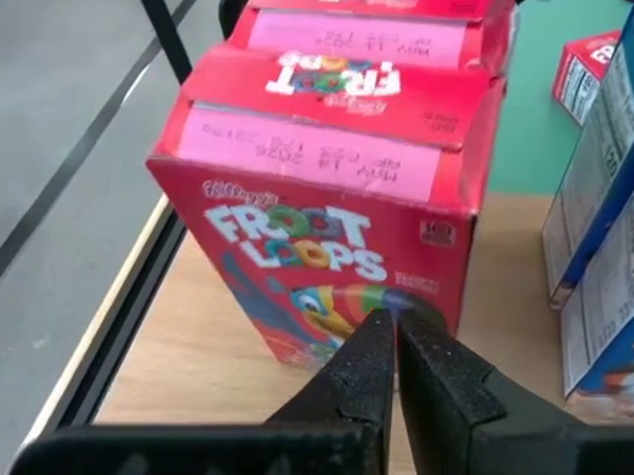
Query: Tell me the distance from the camera to the spot at pixel (37, 376). (in centimeters) Tell me briefly.
Result: 123 centimetres.
Query: Quick one: how much further out is the spot at pixel (102, 160) than the spot at pixel (70, 292), in centimeters? Answer in a sentence.
Result: The spot at pixel (102, 160) sits 31 centimetres further back.
Query: From where this photo was taken, how far away is the spot at pixel (12, 259), in centimeters? Answer in a sentence.
Result: I'd say 148 centimetres.
Query: depth from camera for the spot at pixel (387, 385)
(in centimeters) Tell me briefly.
Result: Somewhere near 7 centimetres.
Query: What's the distance to the spot at pixel (503, 334) from the camera position, in centimeters? Tell me briefly.
Result: Roughly 19 centimetres from the viewpoint.
Query: Are the camera and the spot at pixel (458, 182) more than 19 centimetres apart? Return a boolean.
Result: False
